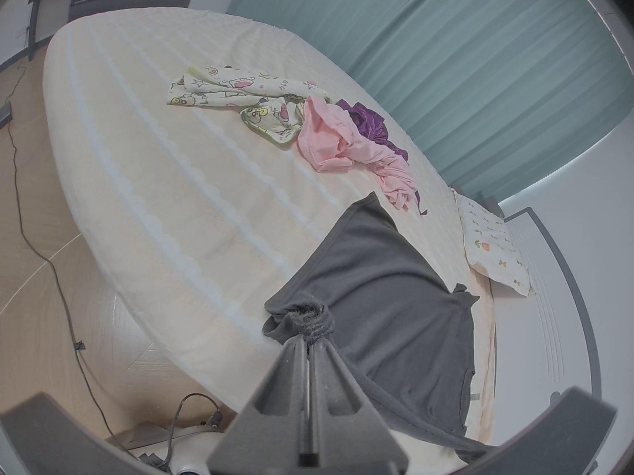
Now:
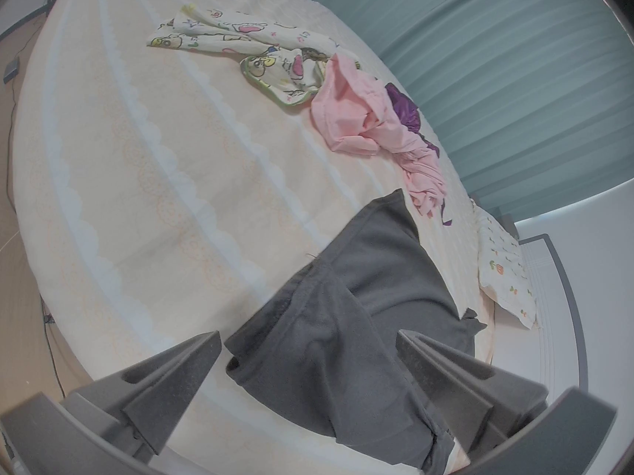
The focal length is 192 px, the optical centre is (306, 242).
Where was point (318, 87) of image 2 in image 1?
[300, 125]
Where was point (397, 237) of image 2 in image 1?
[376, 228]
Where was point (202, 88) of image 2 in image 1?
[221, 138]
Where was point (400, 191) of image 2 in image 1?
[373, 193]
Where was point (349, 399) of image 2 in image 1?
[358, 346]
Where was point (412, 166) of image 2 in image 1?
[384, 171]
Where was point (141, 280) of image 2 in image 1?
[212, 267]
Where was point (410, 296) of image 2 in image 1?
[394, 270]
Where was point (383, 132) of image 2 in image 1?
[354, 151]
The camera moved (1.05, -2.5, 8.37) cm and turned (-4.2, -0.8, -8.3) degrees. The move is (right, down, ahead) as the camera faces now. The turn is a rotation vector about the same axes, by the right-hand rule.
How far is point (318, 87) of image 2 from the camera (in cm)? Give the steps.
In image 1: (300, 125)
Lens distortion: too large to triangulate
Estimated depth ≈ 21.2 cm
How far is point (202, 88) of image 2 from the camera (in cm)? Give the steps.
In image 1: (221, 138)
Lens distortion: too large to triangulate
Estimated depth ≈ 14.9 cm
